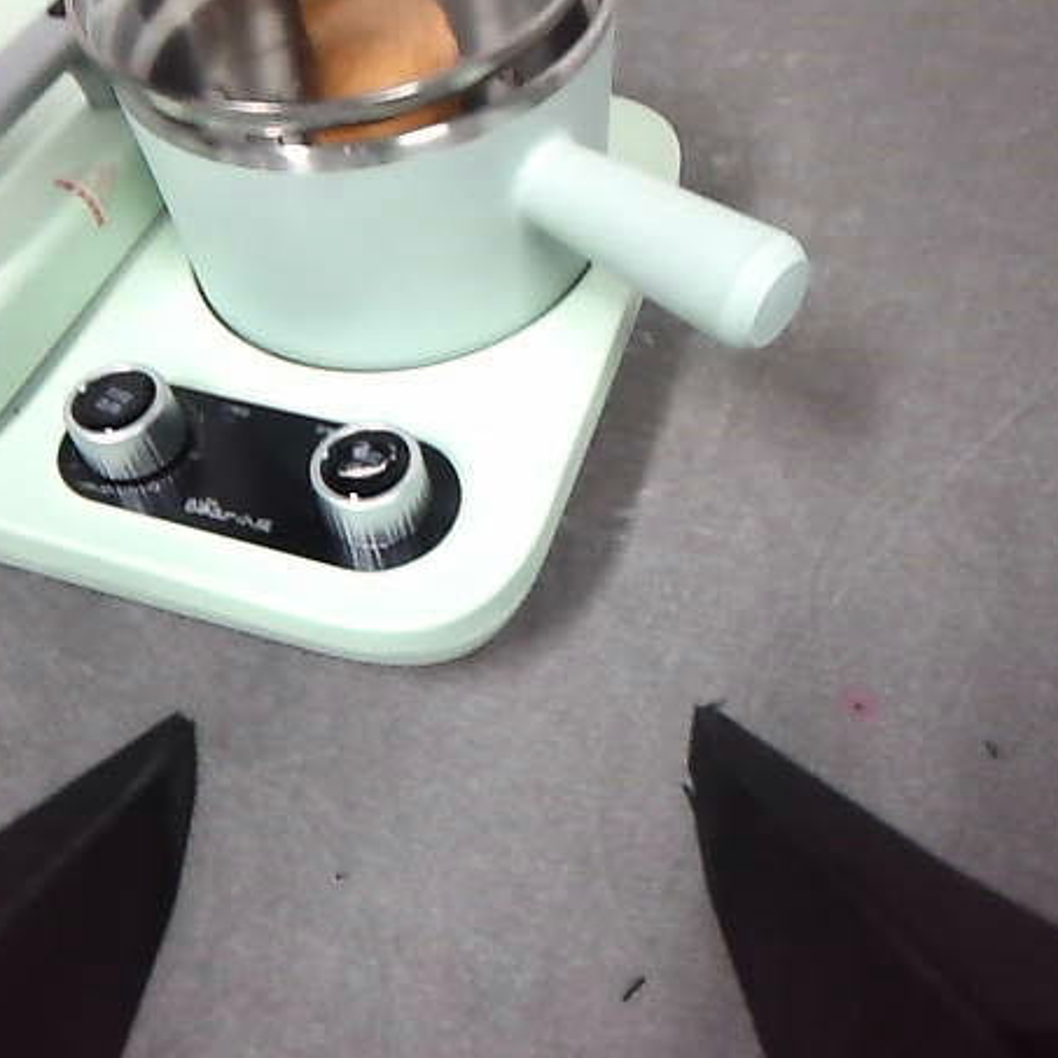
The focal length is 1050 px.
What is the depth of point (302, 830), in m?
0.317
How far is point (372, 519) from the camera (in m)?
0.299
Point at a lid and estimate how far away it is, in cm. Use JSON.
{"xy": [295, 5], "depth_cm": 34.6}
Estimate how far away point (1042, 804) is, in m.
0.296
